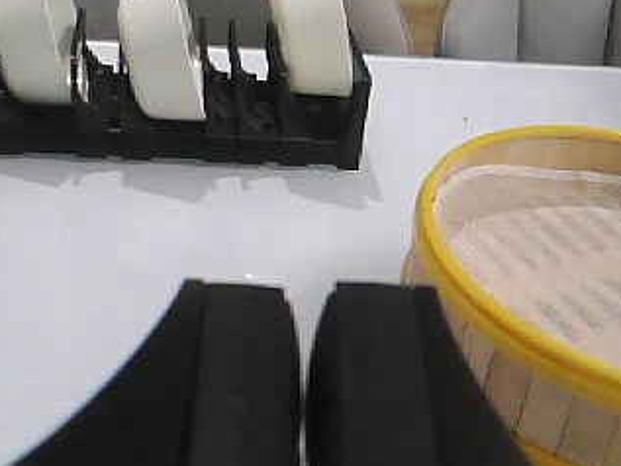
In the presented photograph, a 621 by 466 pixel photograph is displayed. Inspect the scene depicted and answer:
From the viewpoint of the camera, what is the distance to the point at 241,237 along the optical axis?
0.654m

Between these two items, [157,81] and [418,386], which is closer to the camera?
[418,386]

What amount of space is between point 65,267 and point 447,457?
545mm

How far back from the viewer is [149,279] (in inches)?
23.78

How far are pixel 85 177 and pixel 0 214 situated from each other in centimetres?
7.1

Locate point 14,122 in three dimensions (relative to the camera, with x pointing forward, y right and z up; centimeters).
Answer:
(69.9, -21.7, 8.1)

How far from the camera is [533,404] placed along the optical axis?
40.2 cm

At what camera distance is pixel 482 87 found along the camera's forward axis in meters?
0.910

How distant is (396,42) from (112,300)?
0.492 m

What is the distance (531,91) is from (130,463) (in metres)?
0.877

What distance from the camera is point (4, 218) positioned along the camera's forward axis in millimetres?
641

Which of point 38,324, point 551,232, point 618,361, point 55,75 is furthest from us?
point 55,75

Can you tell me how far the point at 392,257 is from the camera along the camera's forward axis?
655 mm

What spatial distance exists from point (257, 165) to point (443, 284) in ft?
1.117

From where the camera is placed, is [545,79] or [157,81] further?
[545,79]

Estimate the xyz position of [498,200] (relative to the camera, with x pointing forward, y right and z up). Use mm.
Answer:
(529, 103, 18)

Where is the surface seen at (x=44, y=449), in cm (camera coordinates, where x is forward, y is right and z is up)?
(8.1, -2.2, -1.8)

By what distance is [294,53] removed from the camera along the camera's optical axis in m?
0.707

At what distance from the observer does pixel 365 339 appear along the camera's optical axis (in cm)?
10.2

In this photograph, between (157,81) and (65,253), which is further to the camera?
(157,81)

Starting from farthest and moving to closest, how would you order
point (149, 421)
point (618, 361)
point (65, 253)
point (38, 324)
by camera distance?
point (65, 253) > point (38, 324) > point (618, 361) > point (149, 421)

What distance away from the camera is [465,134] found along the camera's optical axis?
0.822 metres

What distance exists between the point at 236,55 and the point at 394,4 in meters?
0.242
